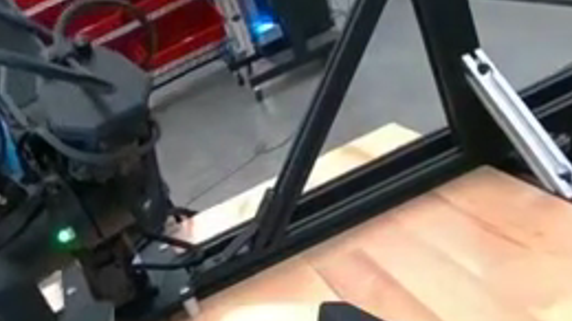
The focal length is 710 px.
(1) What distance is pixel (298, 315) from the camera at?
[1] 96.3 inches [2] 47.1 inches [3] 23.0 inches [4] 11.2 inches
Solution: 3
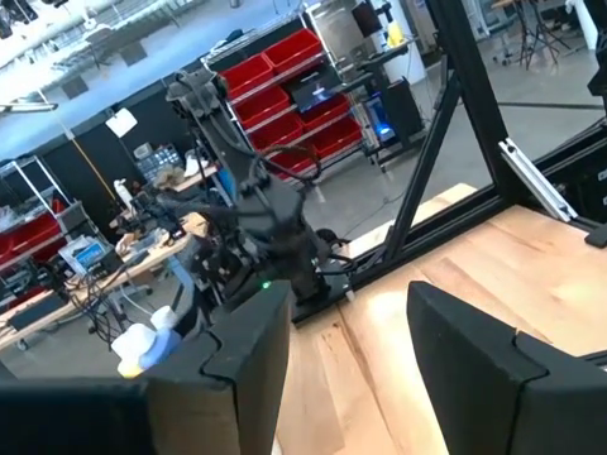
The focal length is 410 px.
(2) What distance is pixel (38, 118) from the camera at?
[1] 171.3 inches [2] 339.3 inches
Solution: 1
